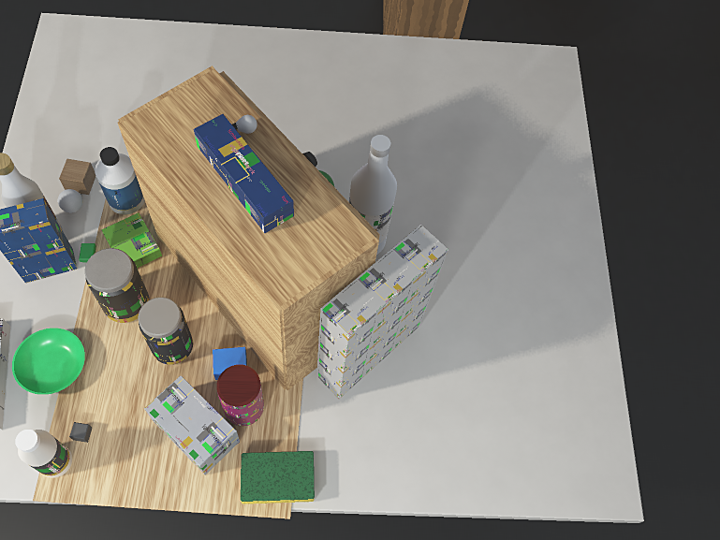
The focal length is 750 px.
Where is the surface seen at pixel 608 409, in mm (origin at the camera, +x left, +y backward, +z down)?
(-424, -1282, 238)

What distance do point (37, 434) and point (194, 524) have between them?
97.8cm

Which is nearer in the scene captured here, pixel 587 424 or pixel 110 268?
pixel 110 268

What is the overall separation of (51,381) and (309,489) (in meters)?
0.462

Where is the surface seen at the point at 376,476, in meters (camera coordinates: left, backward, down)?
(-0.027, -1.204, 0.333)

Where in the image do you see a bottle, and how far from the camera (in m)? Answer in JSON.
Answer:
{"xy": [375, 188], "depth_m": 1.193}

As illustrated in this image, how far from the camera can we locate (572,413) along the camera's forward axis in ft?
4.181

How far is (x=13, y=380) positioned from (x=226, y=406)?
380mm

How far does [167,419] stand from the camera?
3.764 ft

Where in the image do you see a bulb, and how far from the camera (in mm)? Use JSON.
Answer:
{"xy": [245, 124], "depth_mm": 1049}

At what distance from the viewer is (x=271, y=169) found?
41.17 inches

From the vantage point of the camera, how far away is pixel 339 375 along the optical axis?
1.158m

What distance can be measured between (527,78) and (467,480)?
861mm

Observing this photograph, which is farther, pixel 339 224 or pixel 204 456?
pixel 204 456

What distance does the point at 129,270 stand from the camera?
1184mm

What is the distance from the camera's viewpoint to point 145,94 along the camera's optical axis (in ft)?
4.951

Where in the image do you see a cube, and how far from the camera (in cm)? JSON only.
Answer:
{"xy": [80, 431], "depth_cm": 117.6}

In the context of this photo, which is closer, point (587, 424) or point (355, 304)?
point (355, 304)

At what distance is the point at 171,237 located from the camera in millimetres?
1253

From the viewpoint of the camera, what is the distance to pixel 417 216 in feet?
4.678

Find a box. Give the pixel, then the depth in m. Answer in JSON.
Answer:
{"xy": [377, 310], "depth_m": 1.015}
